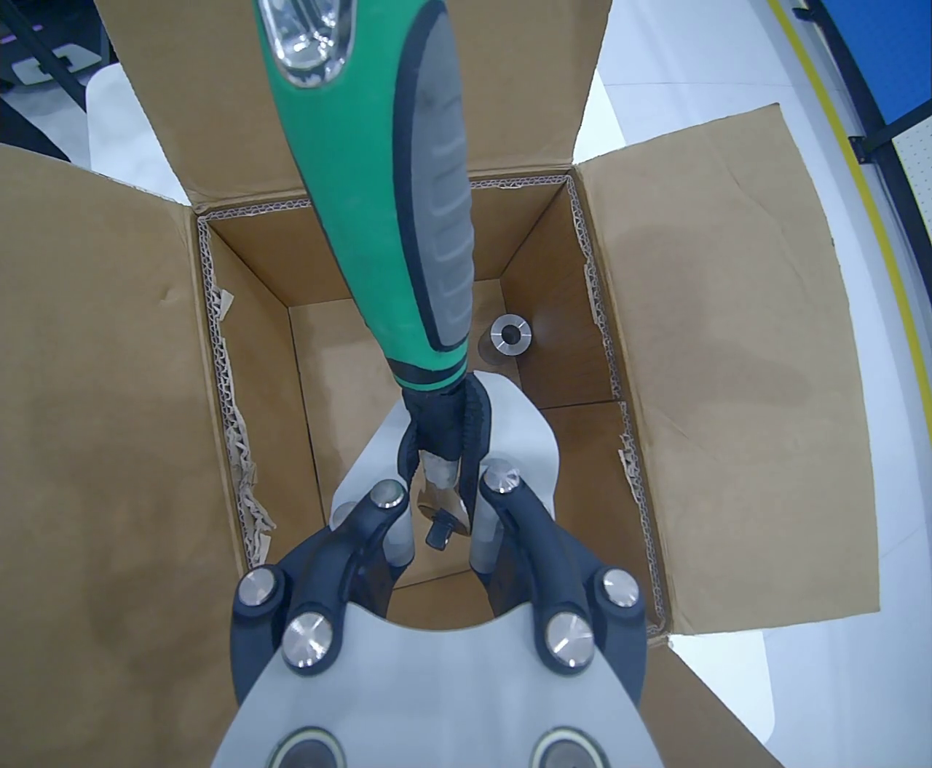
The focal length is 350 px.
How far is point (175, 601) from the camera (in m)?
0.153
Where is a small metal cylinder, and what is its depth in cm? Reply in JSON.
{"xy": [510, 336], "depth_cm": 33.6}
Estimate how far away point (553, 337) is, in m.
0.287
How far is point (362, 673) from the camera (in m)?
0.054
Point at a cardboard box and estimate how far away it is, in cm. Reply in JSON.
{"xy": [700, 292], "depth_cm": 20.0}
